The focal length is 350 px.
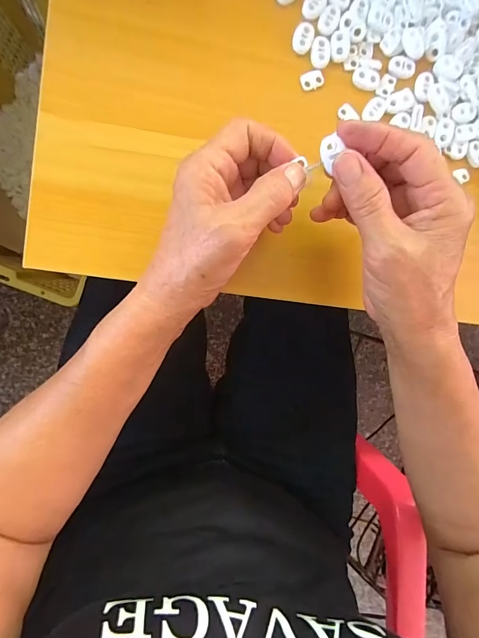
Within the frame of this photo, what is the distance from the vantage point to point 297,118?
286 millimetres

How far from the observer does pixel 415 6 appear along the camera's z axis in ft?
0.901

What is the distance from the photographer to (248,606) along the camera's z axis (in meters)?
0.211

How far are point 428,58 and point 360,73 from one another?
0.062 meters

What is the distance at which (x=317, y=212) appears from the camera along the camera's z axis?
0.798 feet

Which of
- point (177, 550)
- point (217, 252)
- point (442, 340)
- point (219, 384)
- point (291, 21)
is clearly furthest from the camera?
point (219, 384)

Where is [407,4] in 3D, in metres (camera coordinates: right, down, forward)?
(0.132, -0.248, 0.274)

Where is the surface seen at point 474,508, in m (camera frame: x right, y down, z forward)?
(0.178, 0.143, 0.263)

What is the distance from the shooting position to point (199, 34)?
10.48 inches

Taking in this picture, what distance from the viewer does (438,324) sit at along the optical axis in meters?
0.216

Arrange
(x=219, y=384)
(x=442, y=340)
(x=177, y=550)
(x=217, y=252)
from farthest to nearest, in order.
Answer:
(x=219, y=384), (x=177, y=550), (x=442, y=340), (x=217, y=252)

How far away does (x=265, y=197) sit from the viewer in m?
0.193

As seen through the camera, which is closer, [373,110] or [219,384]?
[373,110]

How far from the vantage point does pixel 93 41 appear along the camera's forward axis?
24.5 centimetres

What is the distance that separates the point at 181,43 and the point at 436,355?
292 millimetres

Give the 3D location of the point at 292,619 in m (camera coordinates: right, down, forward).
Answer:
(0.032, 0.183, 0.211)

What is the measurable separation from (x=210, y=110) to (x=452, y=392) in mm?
279

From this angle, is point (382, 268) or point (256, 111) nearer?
point (382, 268)

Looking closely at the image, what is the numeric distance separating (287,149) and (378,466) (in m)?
0.370

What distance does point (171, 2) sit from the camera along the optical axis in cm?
25.5

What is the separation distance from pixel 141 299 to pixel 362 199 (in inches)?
5.72

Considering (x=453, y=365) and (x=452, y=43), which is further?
(x=452, y=43)

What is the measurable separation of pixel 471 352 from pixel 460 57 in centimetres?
82.3
